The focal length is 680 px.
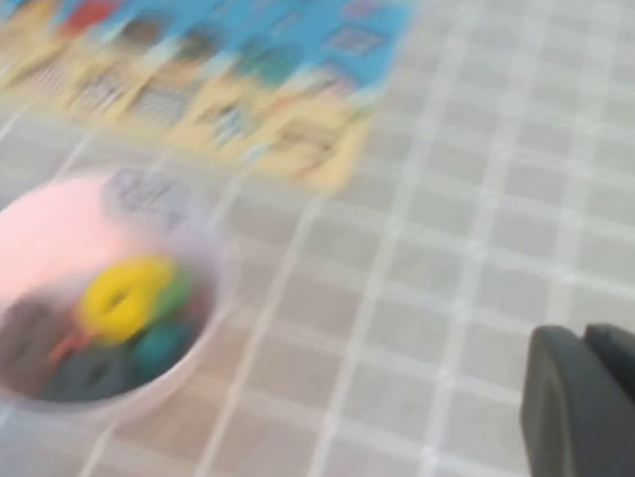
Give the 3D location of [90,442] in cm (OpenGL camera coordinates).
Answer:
(-10.1, -9.1, -30.3)

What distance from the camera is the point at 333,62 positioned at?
1.472ft

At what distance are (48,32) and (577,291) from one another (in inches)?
14.15

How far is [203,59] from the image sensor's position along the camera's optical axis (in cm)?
44.2

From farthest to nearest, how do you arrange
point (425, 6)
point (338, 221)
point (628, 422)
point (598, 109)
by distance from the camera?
1. point (425, 6)
2. point (598, 109)
3. point (338, 221)
4. point (628, 422)

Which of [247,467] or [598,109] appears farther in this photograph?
[598,109]

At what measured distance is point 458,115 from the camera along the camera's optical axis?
0.434 m

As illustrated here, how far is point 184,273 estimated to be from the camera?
1.078ft

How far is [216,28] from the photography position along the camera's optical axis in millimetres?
458

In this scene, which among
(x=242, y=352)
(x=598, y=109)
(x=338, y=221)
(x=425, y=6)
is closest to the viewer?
(x=242, y=352)

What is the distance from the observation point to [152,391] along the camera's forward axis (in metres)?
0.275

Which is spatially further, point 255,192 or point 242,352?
point 255,192

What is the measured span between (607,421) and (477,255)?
0.977 ft

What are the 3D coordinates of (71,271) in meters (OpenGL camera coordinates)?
(-0.127, -0.017, -0.352)

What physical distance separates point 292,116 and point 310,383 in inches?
6.81

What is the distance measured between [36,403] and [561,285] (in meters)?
0.264

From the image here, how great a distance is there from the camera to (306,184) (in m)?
0.394

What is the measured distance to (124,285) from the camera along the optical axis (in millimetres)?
309

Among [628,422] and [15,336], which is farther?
[15,336]

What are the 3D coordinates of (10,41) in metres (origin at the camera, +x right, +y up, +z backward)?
(-0.195, 0.125, -0.437)

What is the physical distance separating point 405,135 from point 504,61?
0.101m

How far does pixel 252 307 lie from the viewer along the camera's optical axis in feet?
1.141
